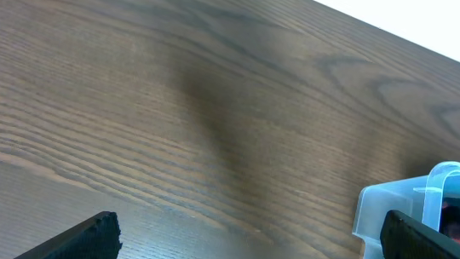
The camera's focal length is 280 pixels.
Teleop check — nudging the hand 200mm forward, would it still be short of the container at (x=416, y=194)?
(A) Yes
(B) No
(B)
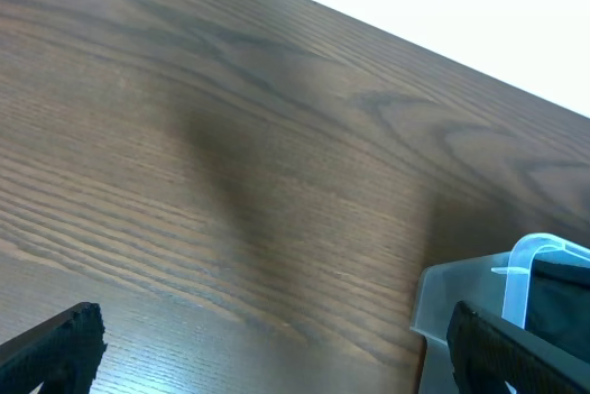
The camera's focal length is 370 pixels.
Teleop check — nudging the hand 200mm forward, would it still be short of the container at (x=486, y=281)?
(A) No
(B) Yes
(A)
